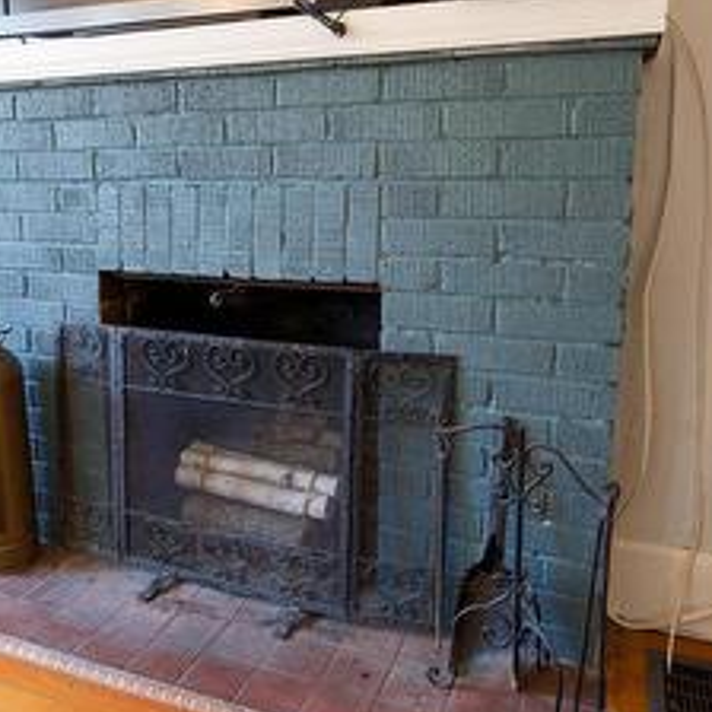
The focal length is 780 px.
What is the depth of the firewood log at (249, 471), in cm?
192.5
